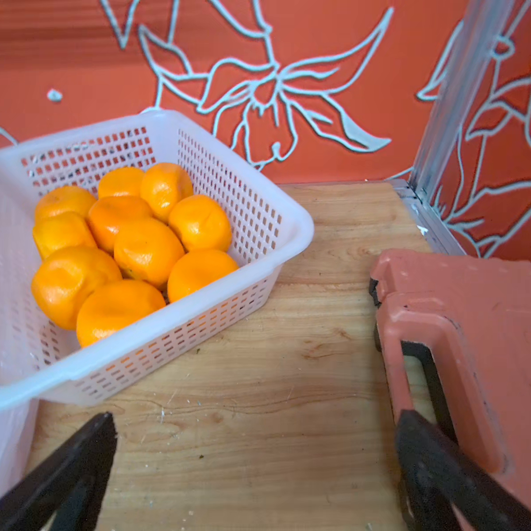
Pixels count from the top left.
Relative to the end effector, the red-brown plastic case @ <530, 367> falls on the right.
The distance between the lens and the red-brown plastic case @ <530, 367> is twenty-two centimetres.
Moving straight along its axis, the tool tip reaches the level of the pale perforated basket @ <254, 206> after twenty-three centimetres.
